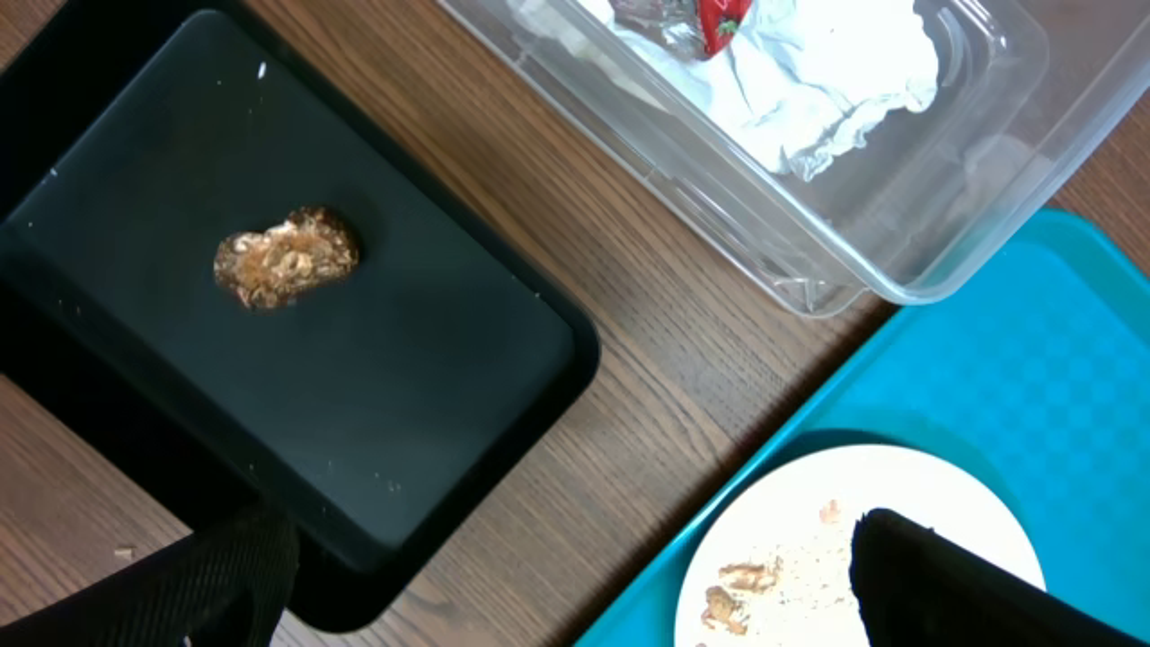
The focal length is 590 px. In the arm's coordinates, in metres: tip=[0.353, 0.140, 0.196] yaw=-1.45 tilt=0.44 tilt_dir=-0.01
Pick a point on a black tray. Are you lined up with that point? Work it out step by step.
Black tray: pixel (356, 405)
Going straight down, the gripper lands at: (549, 384)
Gap right in the image ≈ -0.097 m
Gap up in the image ≈ -0.011 m
Image right, in the arm's axes = (cos(yaw), sin(yaw)) = (cos(-1.45), sin(-1.45)) = (0.121, -0.993)
Image up, in the arm's axes = (-sin(yaw), cos(yaw)) = (0.993, 0.121)
Move = gap right × image right + gap up × image up = -0.097 × (0.121, -0.993) + (-0.011) × (0.993, 0.121) = (-0.023, 0.095) m
Goal = tip + move = (0.353, 0.140) + (-0.023, 0.095) = (0.330, 0.235) m
Length of the move = √((-0.023)² + 0.095²) = 0.098 m
Lined up (within 0.02 m)? 0.098 ≥ 0.02, so no
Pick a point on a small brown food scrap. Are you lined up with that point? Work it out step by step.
Small brown food scrap: pixel (277, 263)
Going straight down, the gripper lands at: (549, 384)
Gap right in the image ≈ -0.126 m
Gap up in the image ≈ 0.058 m
Image right, in the arm's axes = (cos(yaw), sin(yaw)) = (cos(-1.45), sin(-1.45)) = (0.121, -0.993)
Image up, in the arm's axes = (-sin(yaw), cos(yaw)) = (0.993, 0.121)
Move = gap right × image right + gap up × image up = -0.126 × (0.121, -0.993) + 0.058 × (0.993, 0.121) = (0.042, 0.132) m
Goal = tip + move = (0.353, 0.140) + (0.042, 0.132) = (0.395, 0.272) m
Length of the move = √(0.042² + 0.132²) = 0.139 m
Lined up (within 0.02 m)? 0.139 ≥ 0.02, so no
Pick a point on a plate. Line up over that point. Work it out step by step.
Plate: pixel (777, 540)
Going straight down, the gripper lands at: (549, 384)
Gap right in the image ≈ 0.116 m
Gap up in the image ≈ -0.079 m
Image right, in the arm's axes = (cos(yaw), sin(yaw)) = (cos(-1.45), sin(-1.45)) = (0.121, -0.993)
Image up, in the arm's axes = (-sin(yaw), cos(yaw)) = (0.993, 0.121)
Move = gap right × image right + gap up × image up = 0.116 × (0.121, -0.993) + (-0.079) × (0.993, 0.121) = (-0.064, -0.125) m
Goal = tip + move = (0.353, 0.140) + (-0.064, -0.125) = (0.289, 0.015) m
Length of the move = √((-0.064)² + (-0.125)²) = 0.140 m
Lined up already (within 0.02 m)? 0.140 ≥ 0.02, so no
